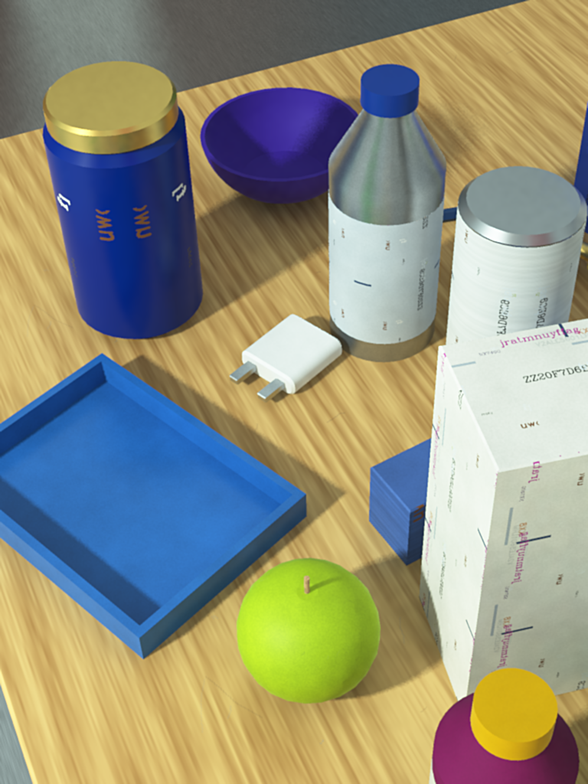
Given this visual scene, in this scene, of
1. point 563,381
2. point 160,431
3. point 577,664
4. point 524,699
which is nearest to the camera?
point 524,699

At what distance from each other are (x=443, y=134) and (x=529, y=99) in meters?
0.08

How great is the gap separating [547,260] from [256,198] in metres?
0.25

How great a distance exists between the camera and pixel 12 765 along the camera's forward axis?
4.335ft

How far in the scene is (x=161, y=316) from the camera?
737 mm

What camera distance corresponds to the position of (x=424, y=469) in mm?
617

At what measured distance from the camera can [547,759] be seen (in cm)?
45.2

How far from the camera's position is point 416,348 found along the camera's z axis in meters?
0.73

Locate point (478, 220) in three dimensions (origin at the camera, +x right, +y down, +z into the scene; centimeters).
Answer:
(9.3, -8.7, 63.0)

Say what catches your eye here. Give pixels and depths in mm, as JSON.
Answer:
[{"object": "plug", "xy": [288, 357], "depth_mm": 719}, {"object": "jar", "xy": [124, 197], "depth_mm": 671}]

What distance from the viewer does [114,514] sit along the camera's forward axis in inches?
25.79

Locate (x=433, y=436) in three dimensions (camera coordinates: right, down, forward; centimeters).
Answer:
(5.9, 1.9, 52.9)

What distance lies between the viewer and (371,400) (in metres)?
0.71

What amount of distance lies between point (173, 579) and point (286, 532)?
0.06m

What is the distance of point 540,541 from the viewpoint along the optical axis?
485mm

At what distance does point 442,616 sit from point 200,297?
277mm

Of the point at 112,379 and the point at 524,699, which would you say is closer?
the point at 524,699
